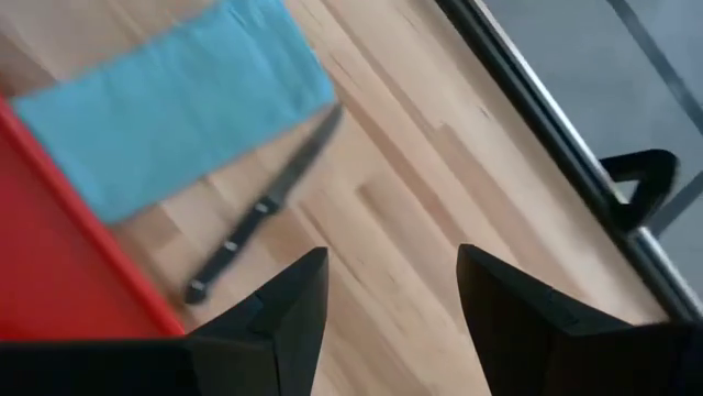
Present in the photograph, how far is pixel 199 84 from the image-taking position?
0.985ft

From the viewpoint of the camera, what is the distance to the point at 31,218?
271 mm

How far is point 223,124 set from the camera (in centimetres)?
30.1

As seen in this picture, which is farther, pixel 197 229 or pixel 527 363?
pixel 197 229

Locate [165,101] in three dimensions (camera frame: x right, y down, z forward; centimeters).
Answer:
(-16.0, -8.1, 29.4)

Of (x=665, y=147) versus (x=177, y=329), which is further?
(x=665, y=147)

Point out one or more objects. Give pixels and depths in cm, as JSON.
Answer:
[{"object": "knife", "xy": [258, 215], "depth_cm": 29.6}]

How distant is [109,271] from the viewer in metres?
0.278

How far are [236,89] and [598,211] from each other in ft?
1.209

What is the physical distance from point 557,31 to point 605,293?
4.468 ft

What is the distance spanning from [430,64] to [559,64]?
129.6 cm

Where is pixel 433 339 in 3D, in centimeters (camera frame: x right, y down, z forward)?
(6.9, 12.8, 32.6)

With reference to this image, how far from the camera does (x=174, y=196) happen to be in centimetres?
29.5

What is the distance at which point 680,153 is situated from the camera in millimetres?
1444

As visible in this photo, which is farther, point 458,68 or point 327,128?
point 458,68

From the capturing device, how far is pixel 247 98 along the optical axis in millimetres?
306

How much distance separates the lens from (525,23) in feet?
4.415

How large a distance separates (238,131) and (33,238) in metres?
0.175
